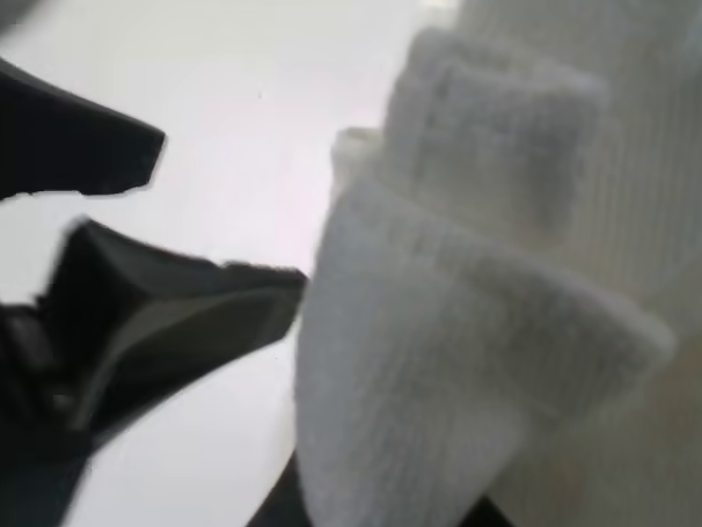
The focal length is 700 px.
Q: Which is closer to where the photo was taken from, the surface at [128, 474] or the surface at [375, 13]? Reply in plain English.
A: The surface at [375, 13] is closer.
Q: Estimate the distance from the camera to the surface at [94, 19]. Give it in centimetres. Reply in plain English.
A: It's 43.5 centimetres away.
Q: Please tell me the depth of the surface at [243, 378] as seen from the camera. Give it in centimetres. Reply in plain English.
A: It's about 30.6 centimetres away.
Q: What depth does the camera see the surface at [269, 251] at? Give it in centimetres. Reply in plain English.
A: That's 30.0 centimetres.
Q: how far is the surface at [269, 251] from the surface at [128, 474] in real life
Give it in centimetres. Reply in plain English.
A: About 15.8 centimetres, straight-line.
Q: Is the surface at [203, 209] out past 20 centimetres from the camera?
A: Yes
